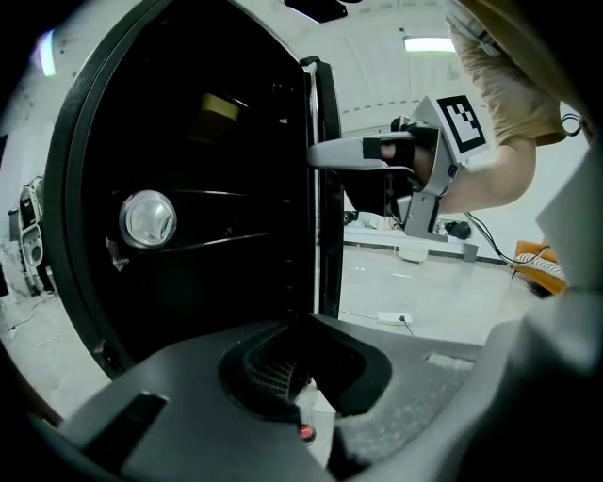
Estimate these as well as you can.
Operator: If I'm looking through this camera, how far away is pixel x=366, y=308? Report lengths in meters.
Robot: 0.932 meters.
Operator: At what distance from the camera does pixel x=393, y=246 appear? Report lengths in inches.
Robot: 97.4 inches.
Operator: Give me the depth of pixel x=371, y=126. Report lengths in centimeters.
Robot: 230.8 centimeters.
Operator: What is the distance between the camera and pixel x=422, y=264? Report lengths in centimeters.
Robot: 172.0 centimeters.
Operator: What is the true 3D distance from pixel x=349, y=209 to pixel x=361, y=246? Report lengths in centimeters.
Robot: 84.9 centimeters.
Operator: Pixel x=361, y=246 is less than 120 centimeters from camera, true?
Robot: No.
